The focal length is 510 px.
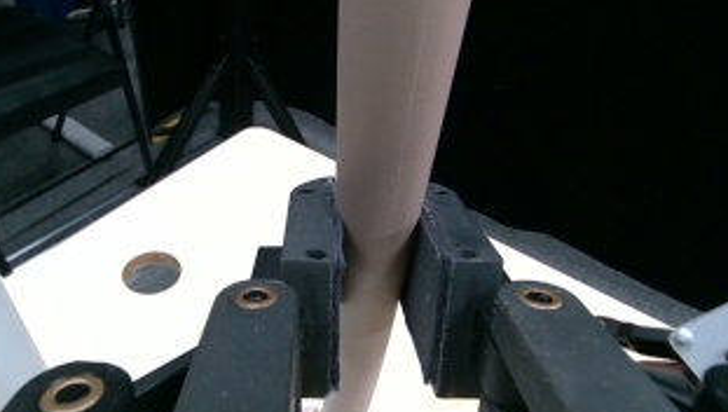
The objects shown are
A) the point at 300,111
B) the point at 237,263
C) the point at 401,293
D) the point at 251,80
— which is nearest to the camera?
the point at 401,293

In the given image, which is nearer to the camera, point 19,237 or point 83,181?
point 19,237

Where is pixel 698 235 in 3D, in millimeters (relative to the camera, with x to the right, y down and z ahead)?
(775, 69, 1218)

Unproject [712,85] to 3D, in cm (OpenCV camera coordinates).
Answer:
(69.4, -24.0, 105.7)

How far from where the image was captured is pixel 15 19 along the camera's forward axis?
116.0cm

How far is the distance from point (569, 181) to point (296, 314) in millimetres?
1354

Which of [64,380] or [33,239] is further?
[33,239]

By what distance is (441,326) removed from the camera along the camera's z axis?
8.6cm

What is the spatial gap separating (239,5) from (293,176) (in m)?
1.023

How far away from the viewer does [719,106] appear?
1069 millimetres

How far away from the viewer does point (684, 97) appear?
3.579 feet

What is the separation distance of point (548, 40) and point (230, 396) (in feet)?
4.127

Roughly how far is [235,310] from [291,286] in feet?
0.041

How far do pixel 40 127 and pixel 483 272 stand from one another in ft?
6.065

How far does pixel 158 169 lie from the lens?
1421 millimetres

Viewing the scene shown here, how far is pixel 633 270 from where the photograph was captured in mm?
1355

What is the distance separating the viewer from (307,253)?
0.083m

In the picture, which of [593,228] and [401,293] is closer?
[401,293]

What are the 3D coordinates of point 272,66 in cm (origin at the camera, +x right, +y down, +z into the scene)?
(-31.0, -46.9, 171.6)

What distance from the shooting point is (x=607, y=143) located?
1.218 metres

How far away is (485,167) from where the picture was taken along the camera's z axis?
142.2 cm

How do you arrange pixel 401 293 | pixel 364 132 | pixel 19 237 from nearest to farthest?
pixel 364 132
pixel 401 293
pixel 19 237

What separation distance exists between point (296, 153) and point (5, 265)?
0.857 metres
